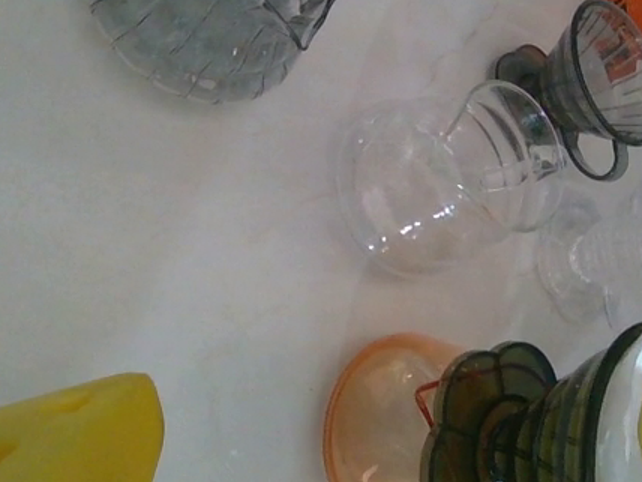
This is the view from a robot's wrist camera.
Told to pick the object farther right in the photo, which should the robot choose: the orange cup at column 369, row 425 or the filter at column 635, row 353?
the filter

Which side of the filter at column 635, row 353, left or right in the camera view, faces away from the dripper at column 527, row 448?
right

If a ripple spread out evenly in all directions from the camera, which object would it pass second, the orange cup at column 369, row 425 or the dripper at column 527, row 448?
the orange cup

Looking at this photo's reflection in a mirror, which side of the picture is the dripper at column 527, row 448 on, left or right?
left

